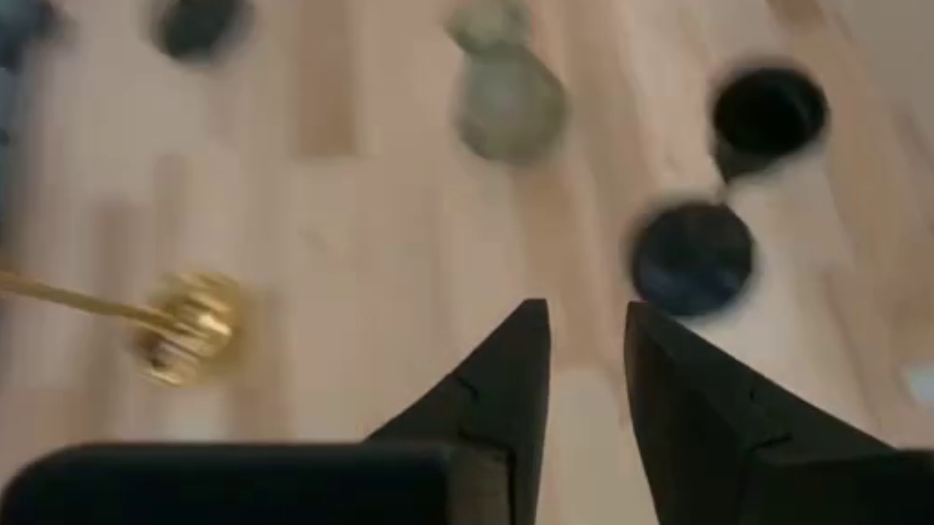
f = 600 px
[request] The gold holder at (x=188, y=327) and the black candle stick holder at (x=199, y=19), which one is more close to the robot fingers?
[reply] gold holder
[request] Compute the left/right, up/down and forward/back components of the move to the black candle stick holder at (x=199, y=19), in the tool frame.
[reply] 0.237 m to the left, 0.045 m up, 0.328 m forward
